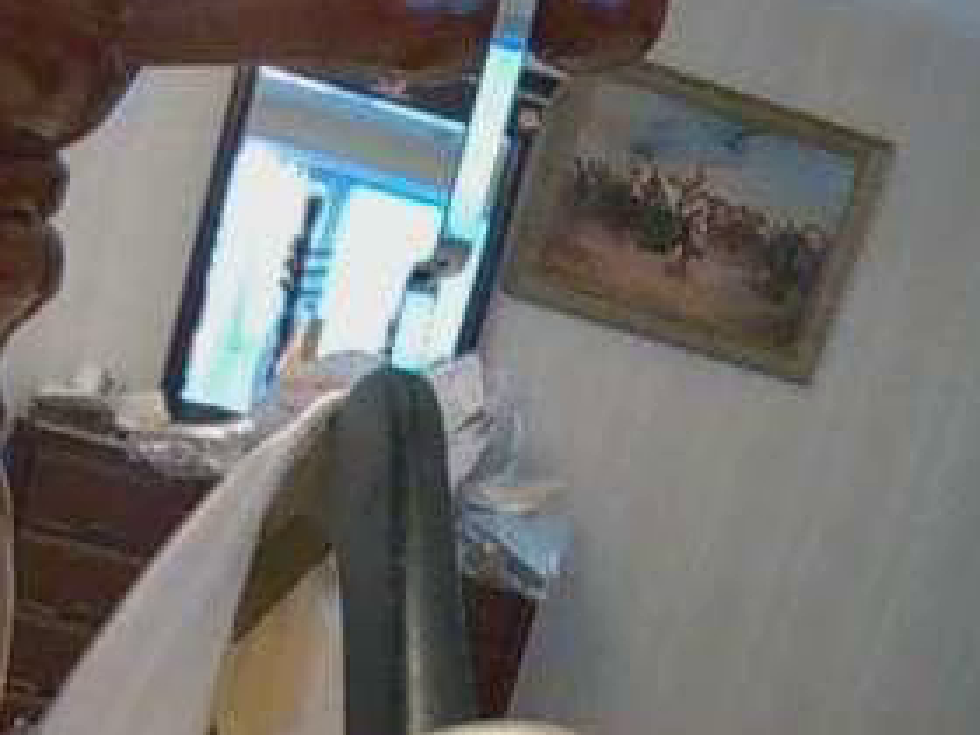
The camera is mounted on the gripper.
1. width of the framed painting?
Around 0.82 m across.
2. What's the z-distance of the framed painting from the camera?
Estimated at 3.35 m.
